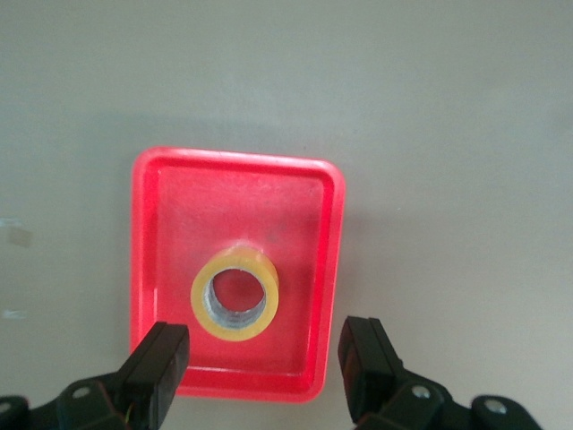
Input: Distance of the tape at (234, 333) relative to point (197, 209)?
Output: roughly 17.0 centimetres
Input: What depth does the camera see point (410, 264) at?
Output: roughly 47.9 centimetres
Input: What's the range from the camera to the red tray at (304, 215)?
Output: roughly 46.6 centimetres
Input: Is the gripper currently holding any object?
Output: No, the gripper is open and is not holding anything.
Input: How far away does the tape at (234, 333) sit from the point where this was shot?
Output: roughly 44.4 centimetres
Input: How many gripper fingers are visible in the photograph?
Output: Two gripper fingers are visible.
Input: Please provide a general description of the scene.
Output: A red, rounded rectangular tray rests on a plain grey surface, with a roll of yellowish tape lying inside it. Two black gripper fingers extend into view from the bottom of the image. A few small, pale marks or scraps are visible on the surface at the left.
